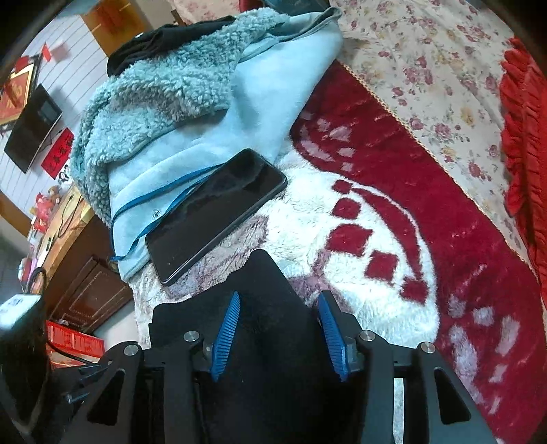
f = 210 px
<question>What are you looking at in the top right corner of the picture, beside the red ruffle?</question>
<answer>cream floral fabric</answer>
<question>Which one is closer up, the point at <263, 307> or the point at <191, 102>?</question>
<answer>Looks like the point at <263, 307>.</answer>
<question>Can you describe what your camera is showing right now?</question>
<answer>A gripper reaches over a bed with a red and white patterned blanket, where a dark garment, a phone and some folded light blue fabric lie, with a cluttered wooden piece of furniture in the background.</answer>
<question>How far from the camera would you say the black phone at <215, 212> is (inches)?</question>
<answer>Depth: 7.8 inches.</answer>
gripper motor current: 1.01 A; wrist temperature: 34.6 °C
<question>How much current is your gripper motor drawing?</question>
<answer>1.01 A</answer>
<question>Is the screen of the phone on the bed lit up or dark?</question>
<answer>dark</answer>
